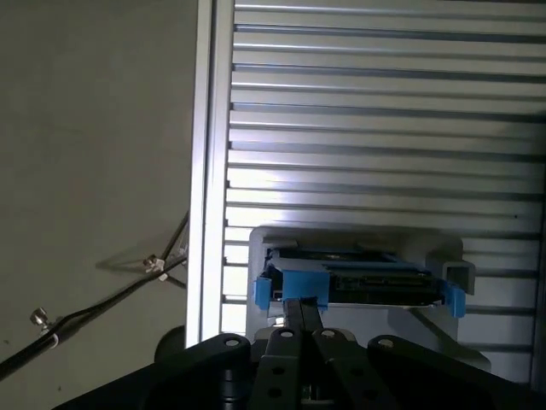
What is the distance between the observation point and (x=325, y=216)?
0.35m

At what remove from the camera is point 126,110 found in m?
1.15

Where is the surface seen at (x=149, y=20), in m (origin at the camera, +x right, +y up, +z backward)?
(-0.422, 0.648, -1.148)

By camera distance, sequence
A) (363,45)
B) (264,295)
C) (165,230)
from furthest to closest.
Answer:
(165,230) > (363,45) > (264,295)

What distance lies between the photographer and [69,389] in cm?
113.5

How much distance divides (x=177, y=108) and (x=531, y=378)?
111.6 centimetres

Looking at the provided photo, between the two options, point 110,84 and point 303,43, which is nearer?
point 303,43

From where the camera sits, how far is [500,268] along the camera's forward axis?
35.1 cm

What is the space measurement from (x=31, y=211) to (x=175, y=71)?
695 mm

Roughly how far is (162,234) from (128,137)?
0.35 metres

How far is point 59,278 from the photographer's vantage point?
3.771ft

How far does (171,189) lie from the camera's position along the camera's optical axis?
3.727 ft

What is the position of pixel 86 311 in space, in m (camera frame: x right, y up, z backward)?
(-0.634, -0.346, -1.141)

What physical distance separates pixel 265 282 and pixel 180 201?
99.7 cm

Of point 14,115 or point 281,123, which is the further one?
point 14,115

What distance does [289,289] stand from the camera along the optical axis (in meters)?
0.19

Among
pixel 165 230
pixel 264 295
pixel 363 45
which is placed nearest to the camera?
pixel 264 295

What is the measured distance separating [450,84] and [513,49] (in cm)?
7.5

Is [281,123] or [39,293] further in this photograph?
[39,293]

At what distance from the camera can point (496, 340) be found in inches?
13.72

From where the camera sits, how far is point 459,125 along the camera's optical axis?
350 mm

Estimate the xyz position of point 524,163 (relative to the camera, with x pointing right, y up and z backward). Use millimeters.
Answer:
(265, 49, -352)

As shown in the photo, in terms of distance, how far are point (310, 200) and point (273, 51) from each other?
16.1cm
